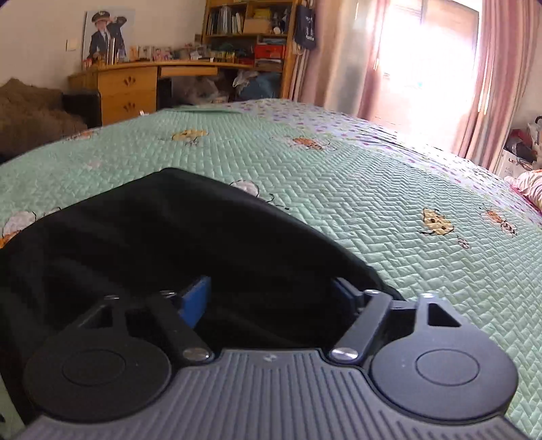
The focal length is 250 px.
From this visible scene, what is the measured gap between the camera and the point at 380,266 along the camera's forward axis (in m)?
0.293

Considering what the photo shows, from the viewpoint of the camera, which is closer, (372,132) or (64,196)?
(64,196)

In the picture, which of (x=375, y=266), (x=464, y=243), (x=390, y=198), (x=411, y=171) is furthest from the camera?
(x=411, y=171)

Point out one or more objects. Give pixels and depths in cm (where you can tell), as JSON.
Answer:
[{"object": "desk", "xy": [135, 81], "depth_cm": 114.8}, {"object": "black garment", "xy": [169, 229]}]

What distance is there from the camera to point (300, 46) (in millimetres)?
1827

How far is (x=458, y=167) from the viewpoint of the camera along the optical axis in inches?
37.36

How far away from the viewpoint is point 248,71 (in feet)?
6.602

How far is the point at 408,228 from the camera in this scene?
381 mm

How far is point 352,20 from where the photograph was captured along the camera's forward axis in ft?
5.434

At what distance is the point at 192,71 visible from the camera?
1.497 m

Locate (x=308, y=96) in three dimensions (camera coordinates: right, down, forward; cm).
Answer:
(32.2, -115.1, 210.5)

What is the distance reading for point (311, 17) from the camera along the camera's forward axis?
1.690 m

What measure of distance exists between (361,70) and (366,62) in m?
0.090

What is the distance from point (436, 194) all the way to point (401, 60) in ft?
6.283

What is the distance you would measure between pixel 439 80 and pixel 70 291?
2.558m

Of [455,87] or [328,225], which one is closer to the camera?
[328,225]

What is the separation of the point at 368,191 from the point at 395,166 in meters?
0.276

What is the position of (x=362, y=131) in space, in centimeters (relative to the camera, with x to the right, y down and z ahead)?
(41.1, -41.1, 105.1)
